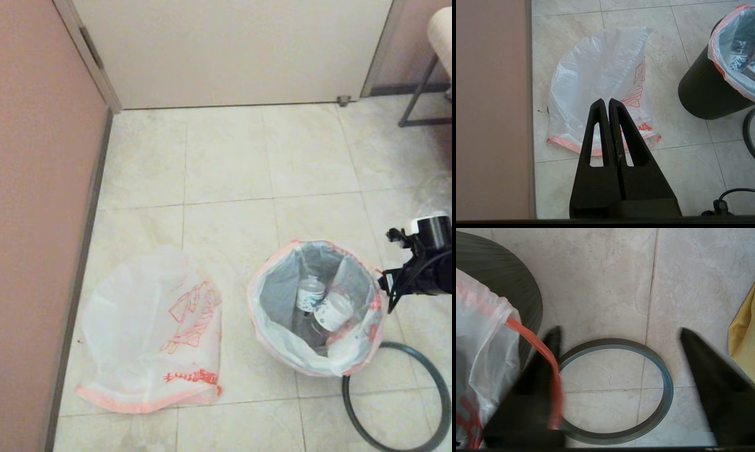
Of the two, the bin seen at (704,93) and the surface at (676,26), which one is farther back? surface at (676,26)
Tell me if the surface at (554,156) is beyond 30 cm from the camera. Yes.
What distance separates the bin seen at (704,93) from the surface at (697,127) in centimetres? Leave out the unit. 16.4
Tell me if the surface at (630,10) is nearer to the camera than 200 cm. Yes.
Distance from the surface at (548,59) to the surface at (554,156) in centimetres? Leave out the unit. 39.6
